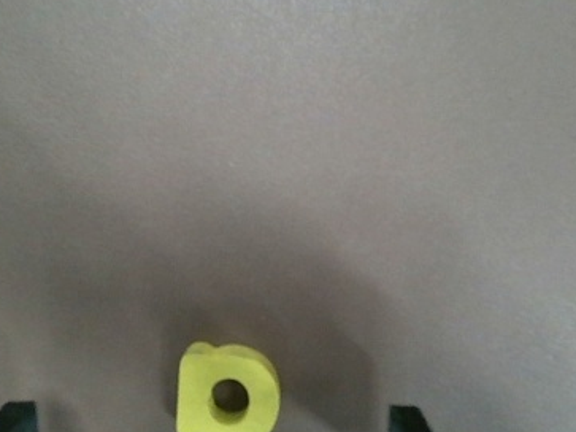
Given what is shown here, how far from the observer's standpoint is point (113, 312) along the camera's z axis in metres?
0.157

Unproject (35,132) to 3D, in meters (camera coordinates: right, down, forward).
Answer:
(-0.063, -0.021, 0.150)

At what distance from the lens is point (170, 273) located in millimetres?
155

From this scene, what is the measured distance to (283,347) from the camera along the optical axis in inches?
6.23

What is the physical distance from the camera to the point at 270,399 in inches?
6.00

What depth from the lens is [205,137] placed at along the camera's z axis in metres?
0.150

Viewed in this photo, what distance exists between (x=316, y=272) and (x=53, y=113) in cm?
7.7

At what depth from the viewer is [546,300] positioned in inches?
6.18

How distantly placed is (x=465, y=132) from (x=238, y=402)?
0.089 meters

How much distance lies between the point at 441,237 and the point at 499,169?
0.022 meters

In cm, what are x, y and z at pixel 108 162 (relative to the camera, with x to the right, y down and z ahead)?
(-4.5, -1.3, 15.1)

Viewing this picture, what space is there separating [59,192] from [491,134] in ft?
0.354

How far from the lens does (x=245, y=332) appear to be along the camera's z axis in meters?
0.158

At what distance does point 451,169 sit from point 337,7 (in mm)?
48

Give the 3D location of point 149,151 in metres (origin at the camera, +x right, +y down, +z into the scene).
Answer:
(-0.034, -0.016, 0.151)

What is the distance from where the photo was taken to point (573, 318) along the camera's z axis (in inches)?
6.20

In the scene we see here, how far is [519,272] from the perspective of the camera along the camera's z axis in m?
0.156

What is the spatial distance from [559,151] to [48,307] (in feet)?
0.439
